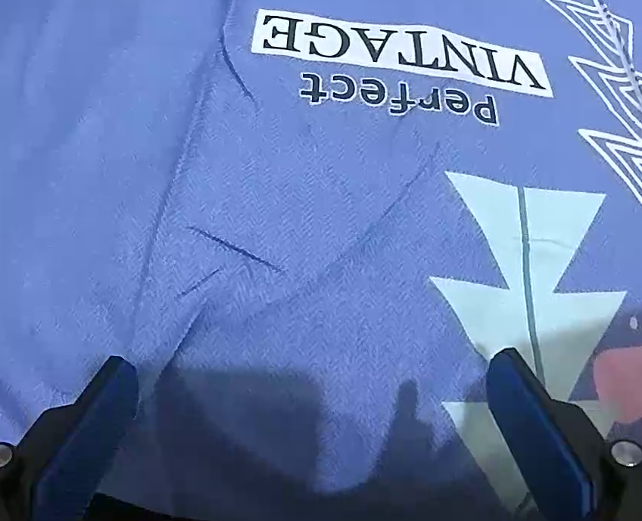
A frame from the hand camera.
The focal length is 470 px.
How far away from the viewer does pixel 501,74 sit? around 231 millimeters
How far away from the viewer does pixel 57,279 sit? around 178 millimeters
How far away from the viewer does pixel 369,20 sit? around 237 millimeters
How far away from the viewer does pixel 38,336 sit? around 171 millimeters
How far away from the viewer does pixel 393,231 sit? around 194 millimeters
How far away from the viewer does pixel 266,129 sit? around 205 millimeters
